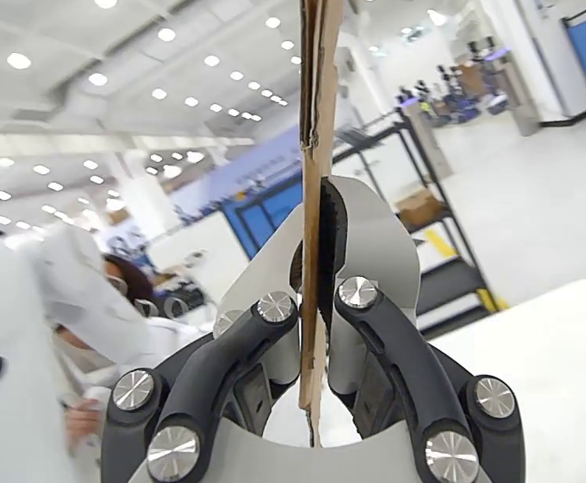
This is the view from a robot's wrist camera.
(1) I want to know how far the spot at (542,267) is from the camera. Roughly is fine.
Solution: Approximately 1.8 m.
(2) What distance is the spot at (539,133) from the camera at? Roughly is fine.
Solution: I'd estimate 4.0 m.
(3) Report the depth value at the spot at (440,216). Roughly is fine.
Solution: The depth is 1.4 m.
(4) which of the spot at (26,105) and the spot at (81,290) does the camera see from farther away
Solution: The more distant is the spot at (26,105).
(5) From the camera's point of view, which is nearer: the spot at (30,103) or the spot at (143,412)?
Solution: I'd say the spot at (143,412).
(6) what's the real distance the spot at (143,412) to the spot at (81,290)
Roughly is fine.
Solution: Straight line: 0.5 m.
